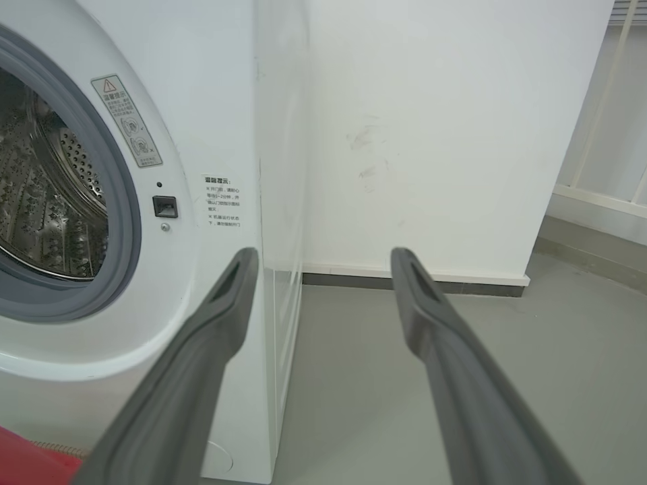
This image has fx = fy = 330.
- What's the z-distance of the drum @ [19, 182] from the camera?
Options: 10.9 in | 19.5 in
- 19.5 in
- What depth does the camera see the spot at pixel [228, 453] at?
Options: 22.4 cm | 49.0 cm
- 49.0 cm
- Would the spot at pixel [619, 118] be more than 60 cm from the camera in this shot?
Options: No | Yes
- Yes
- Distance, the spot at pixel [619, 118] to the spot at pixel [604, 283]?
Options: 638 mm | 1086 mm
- 638 mm
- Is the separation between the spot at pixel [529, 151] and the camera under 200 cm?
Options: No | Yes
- Yes
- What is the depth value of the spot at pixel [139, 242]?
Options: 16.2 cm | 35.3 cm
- 35.3 cm
